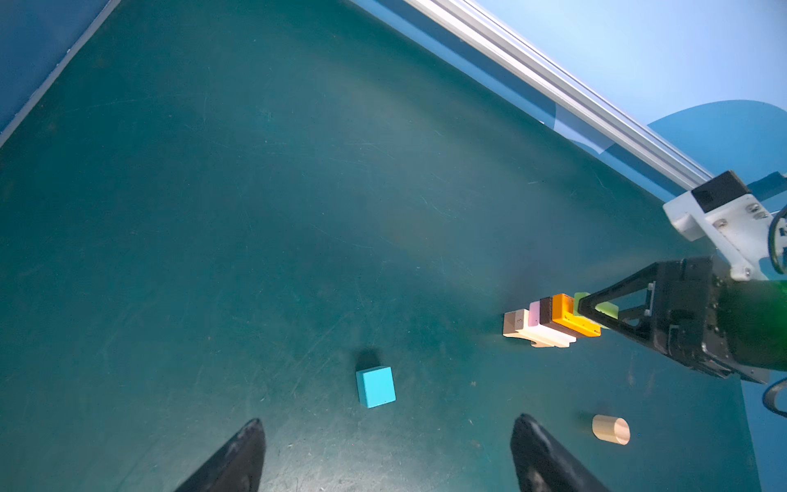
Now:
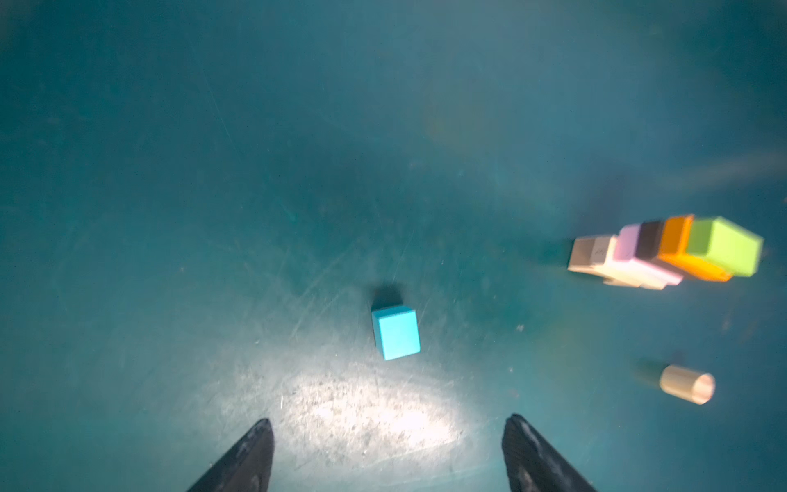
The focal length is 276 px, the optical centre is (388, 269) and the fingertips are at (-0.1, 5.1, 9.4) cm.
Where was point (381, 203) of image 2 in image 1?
[363, 288]
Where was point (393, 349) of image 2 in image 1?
[374, 399]
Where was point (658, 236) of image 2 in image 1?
[550, 306]
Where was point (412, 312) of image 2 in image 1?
[388, 368]
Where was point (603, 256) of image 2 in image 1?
[522, 323]
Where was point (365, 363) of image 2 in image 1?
[351, 417]
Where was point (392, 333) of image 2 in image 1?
[373, 384]
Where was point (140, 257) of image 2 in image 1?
[177, 330]
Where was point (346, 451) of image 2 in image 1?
out of view
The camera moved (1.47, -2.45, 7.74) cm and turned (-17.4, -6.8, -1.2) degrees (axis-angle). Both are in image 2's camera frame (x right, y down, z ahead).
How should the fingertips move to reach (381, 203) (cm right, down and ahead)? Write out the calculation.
Match in image 1: (363, 288)
Lens distortion: small
Corrected for the turn = (363, 288) rotated by (17.4, 6.8, 1.2) degrees = (396, 203)
Shift in x = 396 - 381 = 15 px
Pixels from centre = 396 - 388 = 8 px
Depth = (focal length × move right - pixels from centre × move ahead) / shift = (276 × 1.47 - 8 × 7.74) / 15 = (405.72 - 61.92) / 15 = 343.8 / 15 = 22.9 cm
Right of the camera ≈ -0.5 cm
Down from the camera ≈ -5.1 cm
Offset = (right, down, depth) - fingertips = (-0.5, -5.1, 22.9) - (-0.1, 5.1, 9.4) = (-0.4, -10.2, 13.5) cm
Between the fingers? no
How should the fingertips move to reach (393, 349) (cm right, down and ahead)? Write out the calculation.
Match in image 1: (374, 399)
Lens distortion: small, but non-square pixels can throw off triangulation
Depth by eye ≈ 20.6 cm
Right of the camera ≈ 0.4 cm
Down from the camera ≈ 5.5 cm
Offset = (right, down, depth) - fingertips = (0.4, 5.5, 20.6) - (-0.1, 5.1, 9.4) = (0.5, 0.4, 11.2) cm
Between the fingers? no
